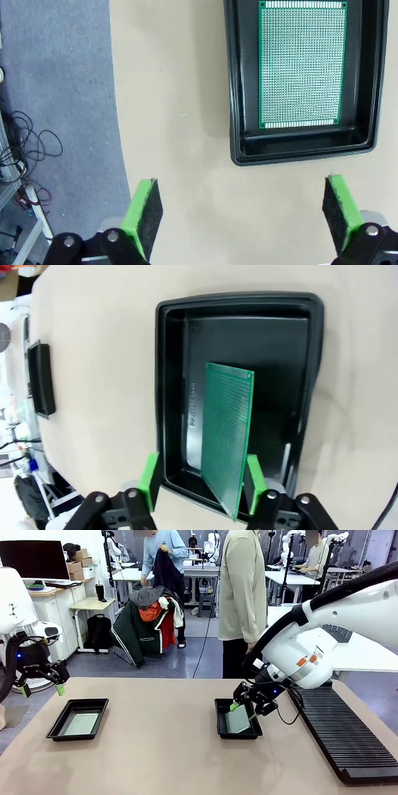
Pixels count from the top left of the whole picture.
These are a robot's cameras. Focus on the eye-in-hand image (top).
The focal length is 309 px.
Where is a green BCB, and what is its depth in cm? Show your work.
Pixel: (302, 63)
Opposite edges: (259, 64), (344, 64)
Span in pixels = 344 - 259 = 85 px
Physical span ~ 8.0 cm
Depth = focal length * physical span / span in pixels = 309 * 8.0 / 85 = 29.1 cm
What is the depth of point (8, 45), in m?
1.074
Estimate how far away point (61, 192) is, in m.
1.350
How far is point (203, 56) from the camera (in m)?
0.268
